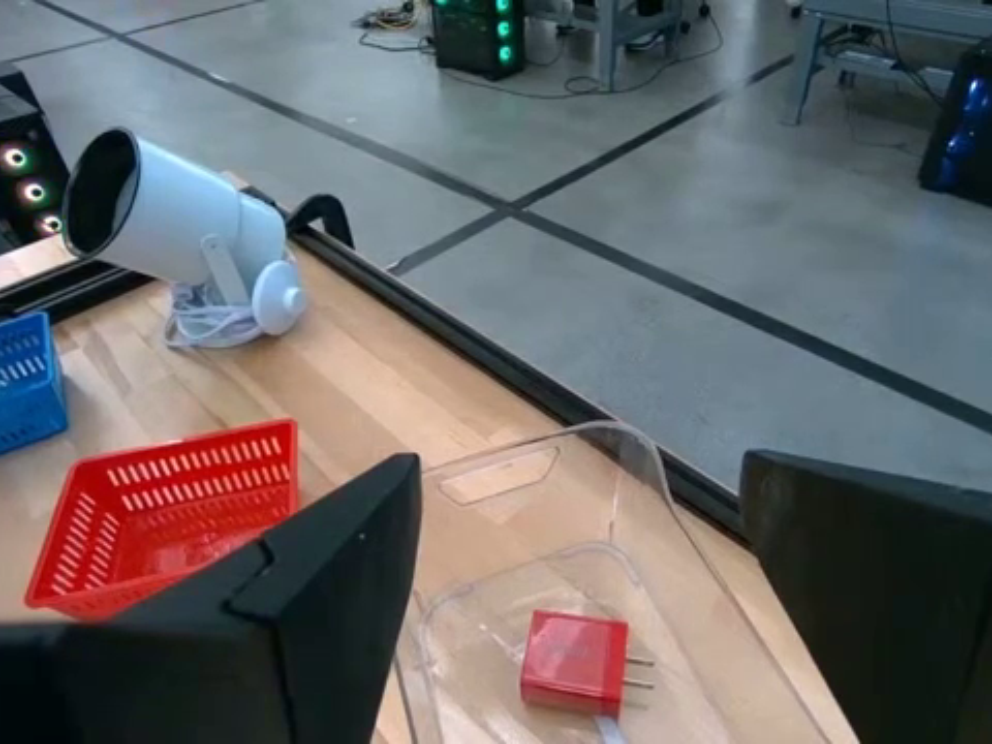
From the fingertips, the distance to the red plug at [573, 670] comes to thirty centimetres.
